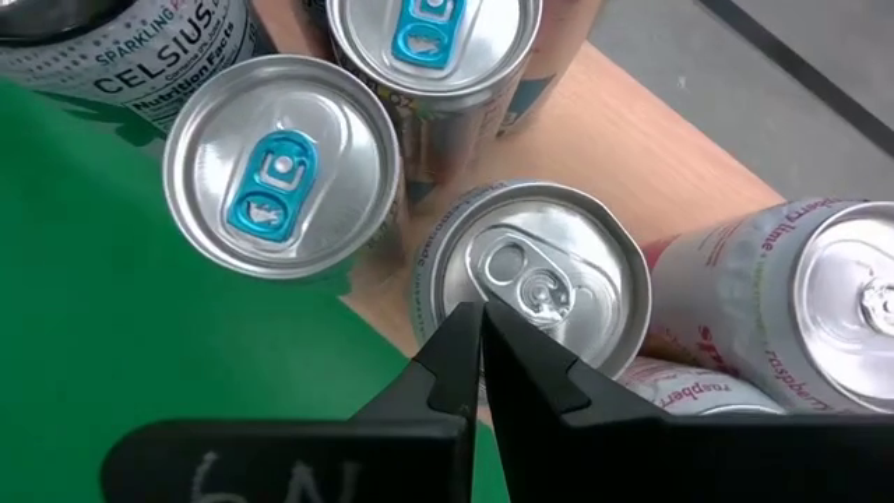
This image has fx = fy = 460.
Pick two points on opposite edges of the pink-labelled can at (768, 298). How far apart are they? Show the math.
True size ≈ 5.4 cm
Edges: (768, 208), (768, 394)
Apparent size = 394 − 208 = 186 px
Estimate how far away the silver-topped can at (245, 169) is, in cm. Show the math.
True size ≈ 5.1 cm
Edges: (163, 173), (398, 162)
Apparent size = √((398 − 163)² + (173 − 162)²) = 235 px
Depth = focal length × true size ÷ apparent size = 460 × 5.1 ÷ 235 = 10.0 cm
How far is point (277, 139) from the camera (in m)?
0.100
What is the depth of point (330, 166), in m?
0.102
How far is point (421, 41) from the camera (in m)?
0.107
